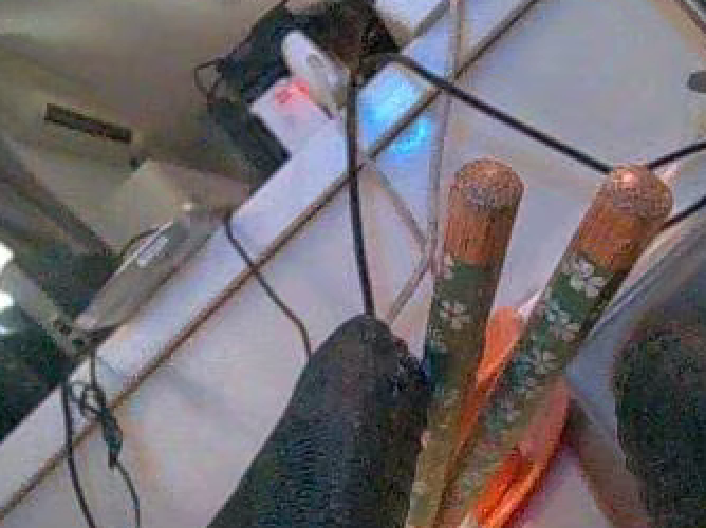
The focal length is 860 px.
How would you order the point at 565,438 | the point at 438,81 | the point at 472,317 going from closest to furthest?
the point at 472,317
the point at 565,438
the point at 438,81

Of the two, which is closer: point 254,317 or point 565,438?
point 565,438

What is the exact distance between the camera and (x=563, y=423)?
435 mm

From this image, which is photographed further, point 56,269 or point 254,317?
point 56,269

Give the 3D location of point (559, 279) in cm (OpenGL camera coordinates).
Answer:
(2.6, -0.2, -10.5)

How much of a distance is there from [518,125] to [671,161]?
12.7 cm

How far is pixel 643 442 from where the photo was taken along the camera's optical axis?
0.086 m

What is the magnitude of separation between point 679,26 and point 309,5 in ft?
0.990

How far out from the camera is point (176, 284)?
644 millimetres

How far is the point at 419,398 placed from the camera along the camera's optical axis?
0.108 m

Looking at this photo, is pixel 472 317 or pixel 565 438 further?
pixel 565 438

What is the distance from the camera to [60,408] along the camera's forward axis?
2.178 feet

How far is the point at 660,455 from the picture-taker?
0.081 metres

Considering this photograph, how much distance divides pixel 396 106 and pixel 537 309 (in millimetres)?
525

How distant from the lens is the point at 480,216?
0.324ft

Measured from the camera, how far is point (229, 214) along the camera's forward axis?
64.3cm

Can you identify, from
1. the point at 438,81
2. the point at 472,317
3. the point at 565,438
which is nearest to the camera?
the point at 472,317

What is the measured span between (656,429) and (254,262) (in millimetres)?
566

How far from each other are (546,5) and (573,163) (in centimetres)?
11.6

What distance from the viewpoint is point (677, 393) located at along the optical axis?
8.2 centimetres

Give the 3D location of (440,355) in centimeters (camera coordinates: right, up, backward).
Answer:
(1.2, -1.2, -11.2)

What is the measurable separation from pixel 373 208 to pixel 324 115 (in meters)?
0.097

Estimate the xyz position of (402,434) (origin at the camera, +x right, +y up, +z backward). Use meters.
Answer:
(0.006, -0.019, -0.095)
